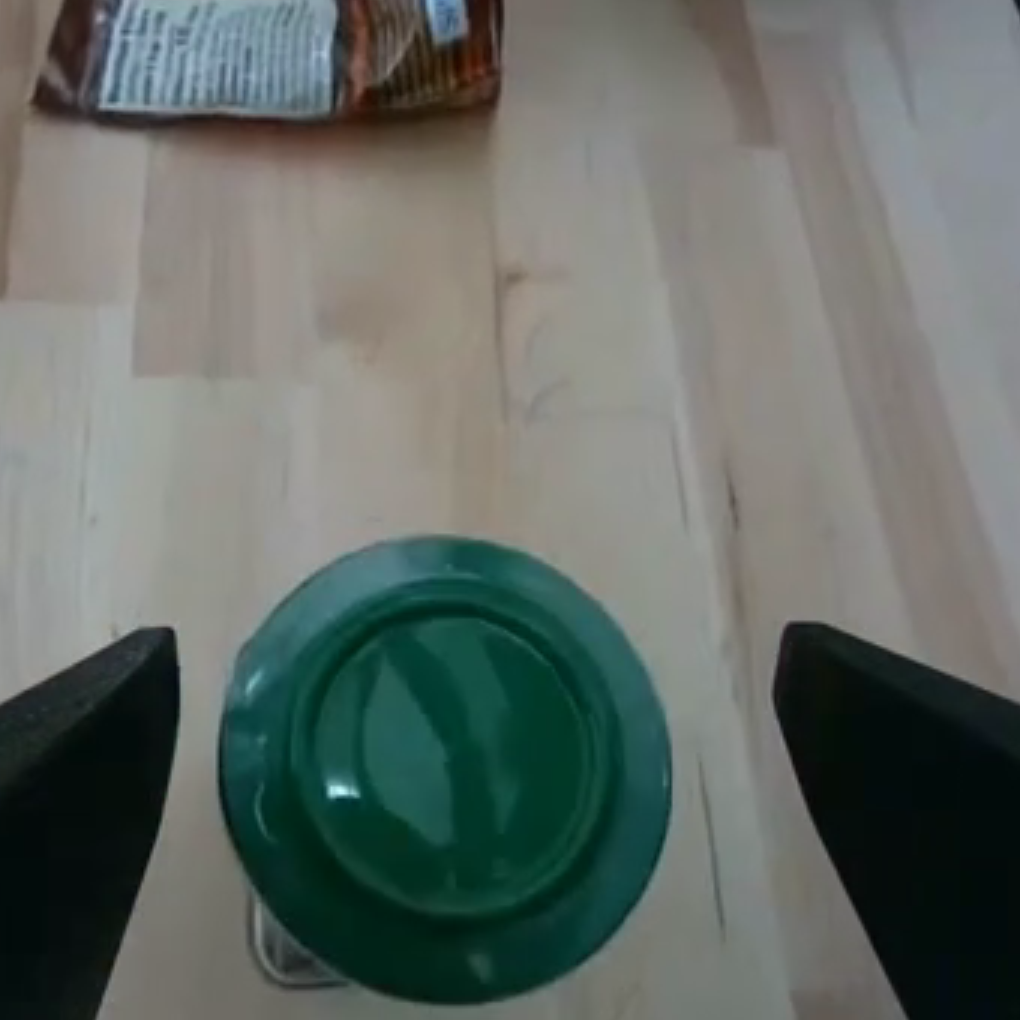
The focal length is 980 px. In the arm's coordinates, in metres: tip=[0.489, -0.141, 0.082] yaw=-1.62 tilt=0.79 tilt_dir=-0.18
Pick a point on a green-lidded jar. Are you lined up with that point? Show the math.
Green-lidded jar: pixel (448, 739)
Spot straight below the gripper: (482, 664)
Error right in the picture ≈ -0.006 m
Error up in the picture ≈ -0.011 m
Picture right, in the arm's axes = (cos(yaw), sin(yaw)) = (cos(-1.62), sin(-1.62)) = (-0.049, -0.999)
Picture up, in the arm's axes = (-sin(yaw), cos(yaw)) = (0.999, -0.049)
Move = error right × picture right + error up × picture up = -0.006 × (-0.049, -0.999) + (-0.011) × (0.999, -0.049) = (-0.011, 0.007) m
New position = tip + move = (0.489, -0.141) + (-0.011, 0.007) = (0.478, -0.134) m
Length of the move = √((-0.011)² + 0.007²) = 0.013 m
Lined up (within 0.02 m)? 0.013 < 0.02, so yes
